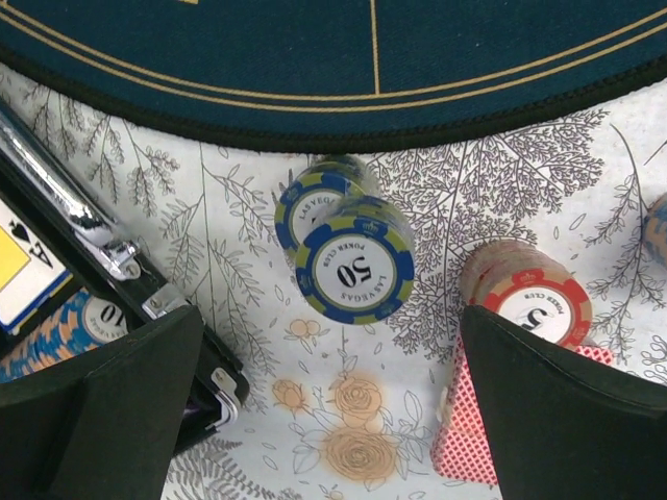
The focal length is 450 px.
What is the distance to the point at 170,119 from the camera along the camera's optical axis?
20.6cm

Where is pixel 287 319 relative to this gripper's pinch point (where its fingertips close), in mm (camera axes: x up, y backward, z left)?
(-16, -88, 25)

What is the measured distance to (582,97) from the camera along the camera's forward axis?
0.172 metres

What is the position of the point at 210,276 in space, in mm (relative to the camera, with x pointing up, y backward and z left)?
(-14, -237, 65)

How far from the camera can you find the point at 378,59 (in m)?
0.181

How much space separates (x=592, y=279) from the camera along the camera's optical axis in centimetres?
20.1

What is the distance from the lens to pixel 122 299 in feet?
0.684

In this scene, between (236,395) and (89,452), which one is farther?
(236,395)

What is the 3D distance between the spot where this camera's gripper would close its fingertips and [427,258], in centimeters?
7.8

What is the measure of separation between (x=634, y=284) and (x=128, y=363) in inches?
8.16

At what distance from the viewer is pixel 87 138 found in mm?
222

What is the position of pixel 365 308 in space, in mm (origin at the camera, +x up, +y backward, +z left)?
(-20, -153, -11)

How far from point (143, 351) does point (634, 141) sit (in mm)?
194

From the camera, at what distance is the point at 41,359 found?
21.6 cm

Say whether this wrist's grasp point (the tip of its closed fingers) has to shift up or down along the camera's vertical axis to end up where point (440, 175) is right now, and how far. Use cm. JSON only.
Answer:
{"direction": "up", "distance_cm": 5.3}

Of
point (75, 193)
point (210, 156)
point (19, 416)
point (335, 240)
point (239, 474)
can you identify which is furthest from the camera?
point (239, 474)

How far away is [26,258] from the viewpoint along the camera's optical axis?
21.9cm

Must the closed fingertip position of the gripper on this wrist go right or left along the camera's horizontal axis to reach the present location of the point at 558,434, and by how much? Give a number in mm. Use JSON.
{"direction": "right", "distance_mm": 44}

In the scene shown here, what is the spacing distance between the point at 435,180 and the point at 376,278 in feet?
0.234

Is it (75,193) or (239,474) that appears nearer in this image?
(75,193)

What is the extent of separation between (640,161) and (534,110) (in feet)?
0.164

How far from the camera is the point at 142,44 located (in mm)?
196

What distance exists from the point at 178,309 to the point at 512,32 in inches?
6.16

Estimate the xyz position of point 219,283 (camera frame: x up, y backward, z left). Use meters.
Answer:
(-0.018, -0.237, 0.060)

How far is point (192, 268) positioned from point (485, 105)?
6.37 inches

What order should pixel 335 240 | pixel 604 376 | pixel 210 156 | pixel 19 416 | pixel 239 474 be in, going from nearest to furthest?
1. pixel 19 416
2. pixel 604 376
3. pixel 335 240
4. pixel 210 156
5. pixel 239 474

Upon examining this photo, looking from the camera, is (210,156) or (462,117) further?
(210,156)
